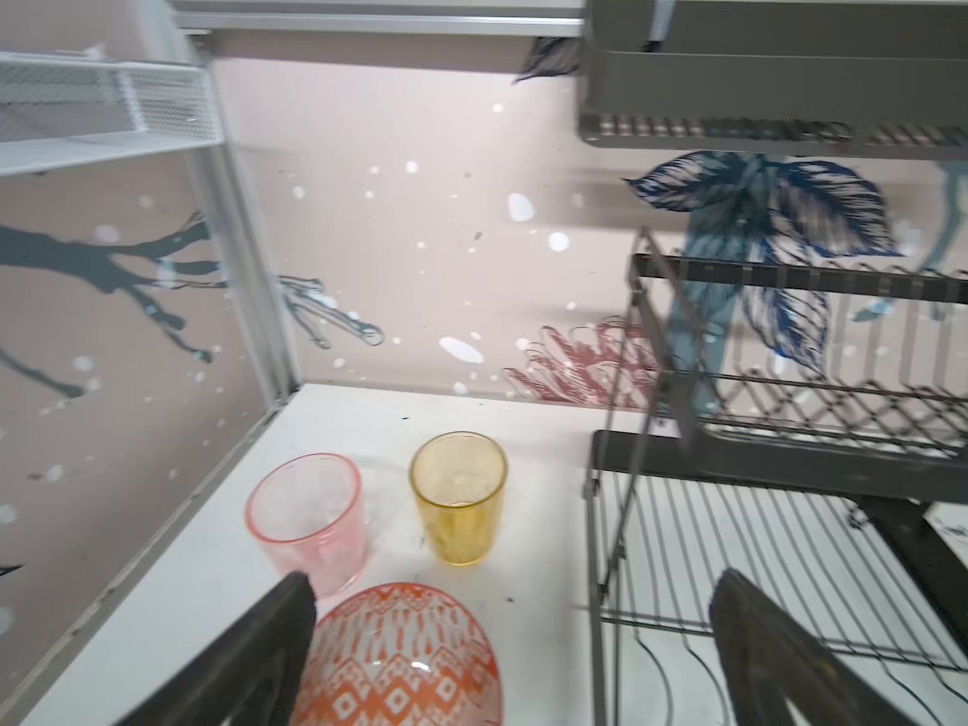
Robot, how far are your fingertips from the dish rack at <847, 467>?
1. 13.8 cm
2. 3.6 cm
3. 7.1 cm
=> 1. 13.8 cm
